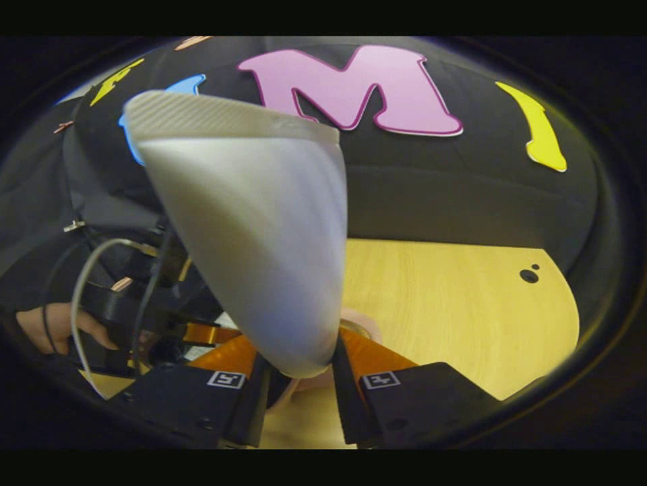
How far into the scene is pixel [178, 148], counting from the camera? Answer: ~1.3in.
how far away is the white tube at [255, 237] from the camera in this shot Answer: ~1.9in.
Please estimate how far the white tube at [255, 237] lies from the wooden table at [458, 316]. Answer: ~13.6in.
I need to know which is nearer the camera, the wooden table at [458, 316] or pixel [371, 177]. Answer: The wooden table at [458, 316].
What distance separates pixel [282, 296] from the camera? Answer: ~2.3in.
Say the depth of pixel [373, 294]. Answer: ~13.4in.
How far away does pixel [344, 393] sit from the point where this was shot? Answer: ~2.6in.
